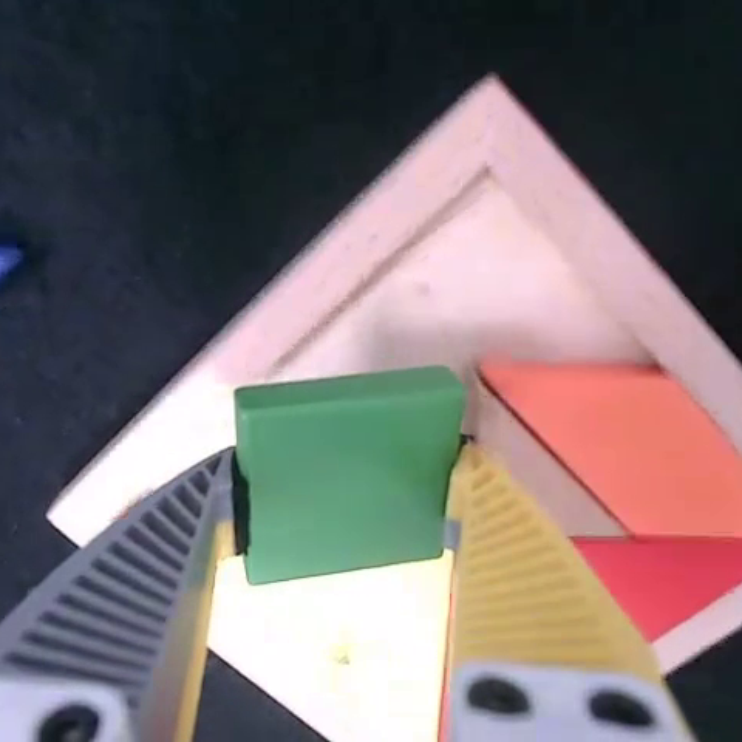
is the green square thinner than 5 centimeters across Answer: yes
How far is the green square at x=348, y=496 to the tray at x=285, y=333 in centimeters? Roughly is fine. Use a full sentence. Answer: The distance separating the green square and the tray is roughly 3 centimeters.
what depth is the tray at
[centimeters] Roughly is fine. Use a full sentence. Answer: The distance from the camera to the tray is 13 centimeters.
